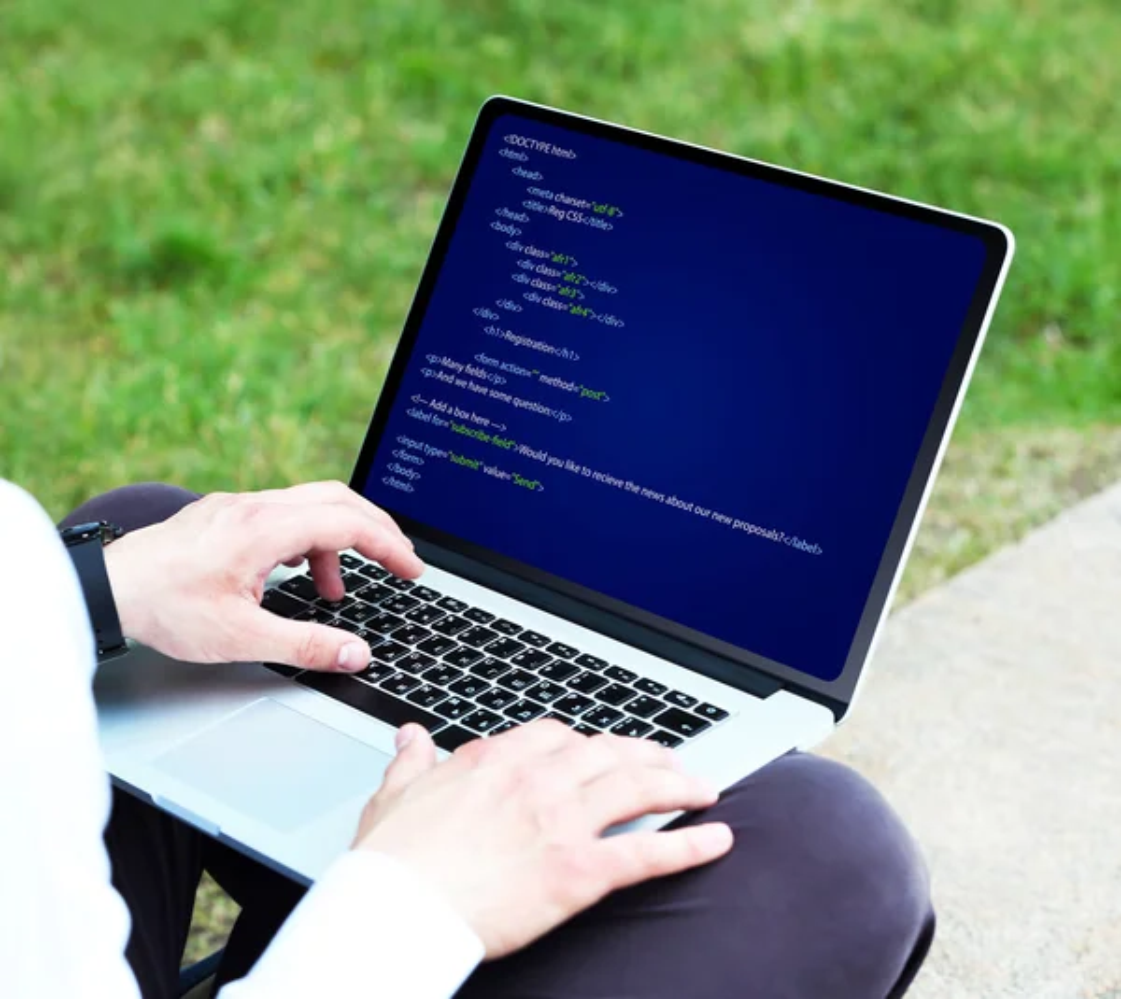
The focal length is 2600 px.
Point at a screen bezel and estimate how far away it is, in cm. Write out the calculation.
Pixel: (626, 613)
Opposite edges: (391, 366), (929, 478)
Size in the image = √((929 - 391)² + (478 - 366)²) = 550 px
True size ≈ 28.3 cm
Distance = focal length · true size / size in the image = 2600 · 28.3 / 550 = 133.8 cm
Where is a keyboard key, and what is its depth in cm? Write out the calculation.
Pixel: (368, 699)
Opposite edges: (299, 675), (441, 727)
Size in the image = √((441 - 299)² + (727 - 675)²) = 151 px
True size ≈ 7.5 cm
Distance = focal length · true size / size in the image = 2600 · 7.5 / 151 = 129.1 cm
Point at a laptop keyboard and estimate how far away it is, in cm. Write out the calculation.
Pixel: (475, 667)
Opposite edges: (262, 604), (710, 727)
Size in the image = √((710 - 262)² + (727 - 604)²) = 465 px
True size ≈ 23.4 cm
Distance = focal length · true size / size in the image = 2600 · 23.4 / 465 = 130.8 cm
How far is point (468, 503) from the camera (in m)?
1.419
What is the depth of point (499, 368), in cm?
141.1
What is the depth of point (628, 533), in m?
1.365
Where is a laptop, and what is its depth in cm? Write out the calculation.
Pixel: (604, 478)
Opposite edges: (193, 822), (940, 210)
Size in the image = √((940 - 193)² + (822 - 210)²) = 966 px
True size ≈ 49.7 cm
Distance = focal length · true size / size in the image = 2600 · 49.7 / 966 = 133.8 cm
